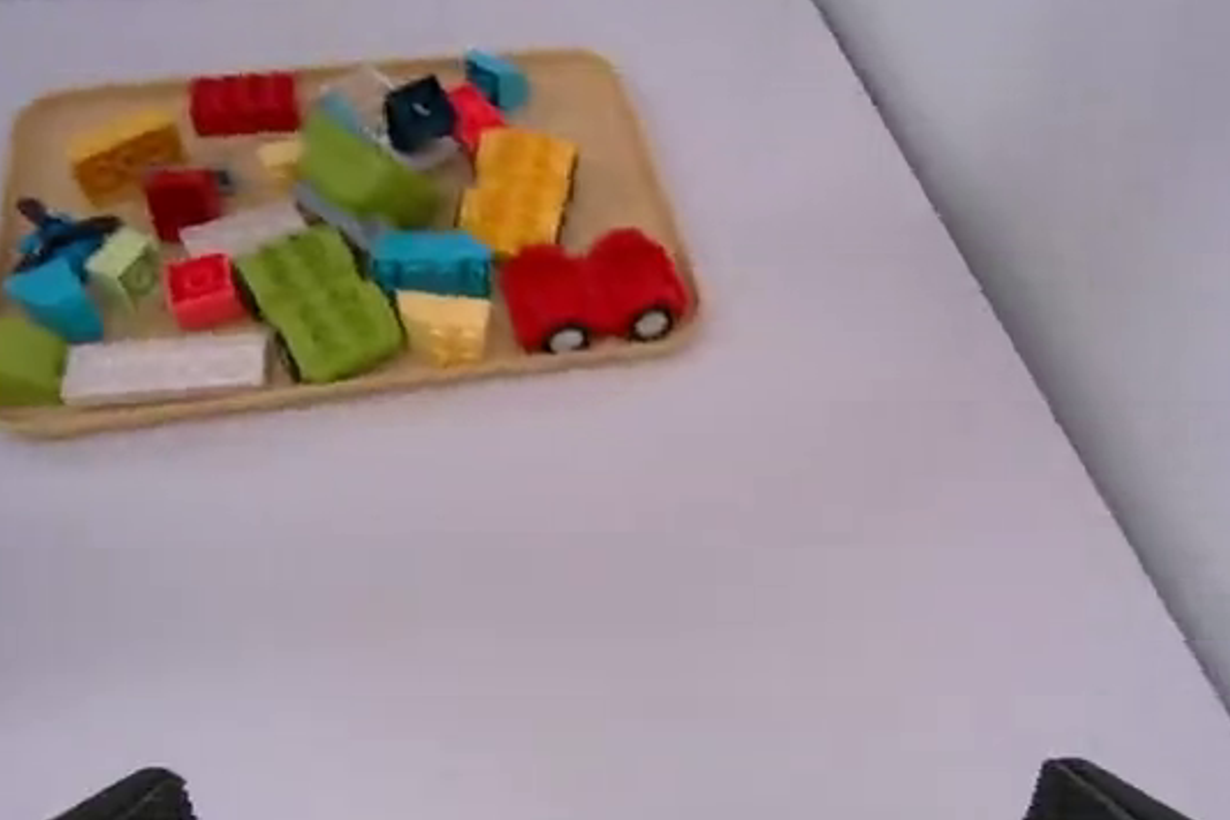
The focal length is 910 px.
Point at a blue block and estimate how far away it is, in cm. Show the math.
Position in the image: (49, 291)
Opposite edges: (40, 324), (78, 280)
Apparent size = sqrt((78 - 40)**2 + (324 - 280)**2) = 58 px
Physical size ~ 2.9 cm
Distance from the camera = focal length * physical size / apparent size = 910 * 2.9 / 58 = 45.5 cm
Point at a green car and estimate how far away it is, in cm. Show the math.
Position in the image: (337, 323)
Opposite edges: (276, 329), (365, 281)
Apparent size = sqrt((365 - 276)**2 + (329 - 281)**2) = 101 px
Physical size ~ 5.2 cm
Distance from the camera = focal length * physical size / apparent size = 910 * 5.2 / 101 = 46.9 cm
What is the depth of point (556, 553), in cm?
43.3
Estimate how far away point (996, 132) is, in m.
0.550
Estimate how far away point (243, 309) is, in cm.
47.7
